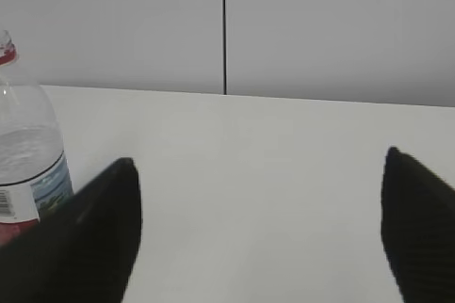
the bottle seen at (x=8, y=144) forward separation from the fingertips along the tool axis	18.9 centimeters
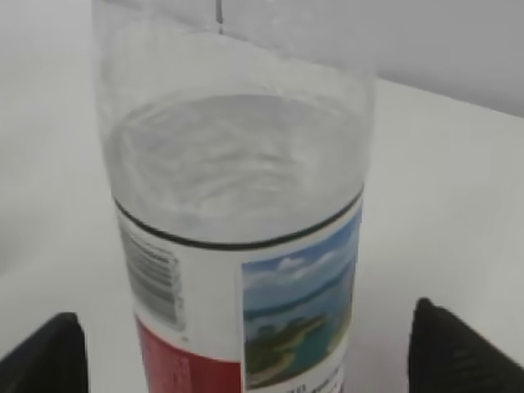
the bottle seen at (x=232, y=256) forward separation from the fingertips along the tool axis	2.3 centimeters
